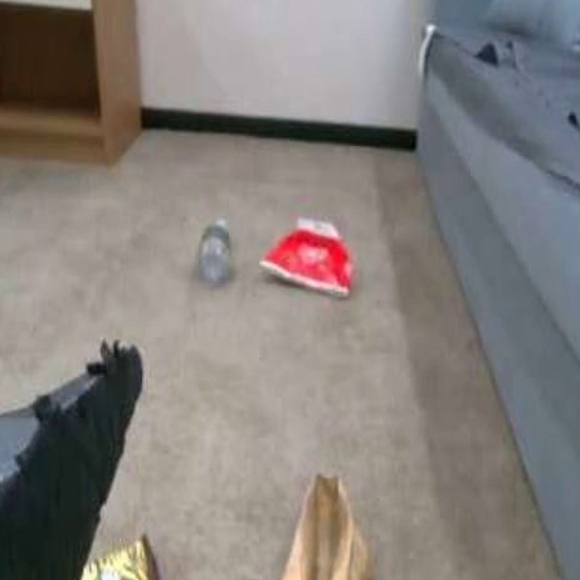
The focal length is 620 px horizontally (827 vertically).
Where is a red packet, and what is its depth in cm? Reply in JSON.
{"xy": [310, 258], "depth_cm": 112.0}
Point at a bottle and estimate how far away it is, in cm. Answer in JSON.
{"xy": [218, 239], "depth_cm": 109.2}
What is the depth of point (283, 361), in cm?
93.1
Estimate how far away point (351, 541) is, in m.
0.600
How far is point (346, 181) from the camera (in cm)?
160.8
